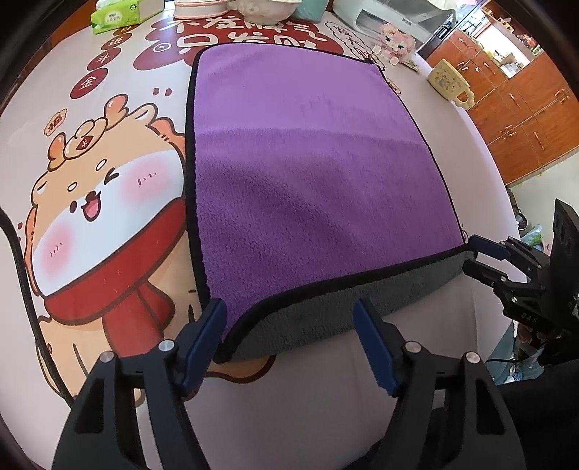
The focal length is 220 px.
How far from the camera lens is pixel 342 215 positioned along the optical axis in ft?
0.547

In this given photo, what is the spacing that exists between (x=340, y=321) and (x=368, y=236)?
0.072m

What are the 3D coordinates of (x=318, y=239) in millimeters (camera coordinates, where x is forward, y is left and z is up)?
(155, -21, 4)

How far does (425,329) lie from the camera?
173mm

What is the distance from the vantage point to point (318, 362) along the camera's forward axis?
139mm

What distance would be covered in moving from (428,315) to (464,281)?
0.293 feet

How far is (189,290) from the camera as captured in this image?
127mm

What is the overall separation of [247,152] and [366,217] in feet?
0.352

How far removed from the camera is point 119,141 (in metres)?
0.131

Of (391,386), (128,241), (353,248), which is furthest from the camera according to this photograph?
(353,248)

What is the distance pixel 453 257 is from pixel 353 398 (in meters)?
0.161

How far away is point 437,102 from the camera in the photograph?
0.331m

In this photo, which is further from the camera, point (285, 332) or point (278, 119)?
point (278, 119)

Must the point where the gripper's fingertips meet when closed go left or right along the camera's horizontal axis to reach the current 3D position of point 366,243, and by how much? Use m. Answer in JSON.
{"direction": "right", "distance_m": 0.062}

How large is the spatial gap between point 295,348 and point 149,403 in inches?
4.22

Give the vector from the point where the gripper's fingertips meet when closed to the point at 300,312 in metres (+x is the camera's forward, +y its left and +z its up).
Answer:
(-0.007, -0.007, -0.004)

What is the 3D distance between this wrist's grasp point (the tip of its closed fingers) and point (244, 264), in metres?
0.036

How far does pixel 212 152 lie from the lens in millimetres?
148

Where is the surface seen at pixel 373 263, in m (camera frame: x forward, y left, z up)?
(0.165, -0.067, -0.014)

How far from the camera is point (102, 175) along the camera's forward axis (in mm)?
122

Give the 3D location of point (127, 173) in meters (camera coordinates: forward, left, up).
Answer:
(0.129, 0.121, 0.054)

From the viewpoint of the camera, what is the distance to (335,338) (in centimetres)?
14.7

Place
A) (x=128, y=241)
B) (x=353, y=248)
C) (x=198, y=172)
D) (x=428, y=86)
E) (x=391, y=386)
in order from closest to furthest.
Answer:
(x=391, y=386), (x=128, y=241), (x=198, y=172), (x=353, y=248), (x=428, y=86)

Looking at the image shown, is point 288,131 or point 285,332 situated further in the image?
point 288,131

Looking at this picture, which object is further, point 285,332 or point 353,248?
point 353,248

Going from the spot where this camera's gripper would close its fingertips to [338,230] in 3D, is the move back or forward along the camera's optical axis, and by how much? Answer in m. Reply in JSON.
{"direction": "forward", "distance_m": 0.031}

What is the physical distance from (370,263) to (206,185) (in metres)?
0.133
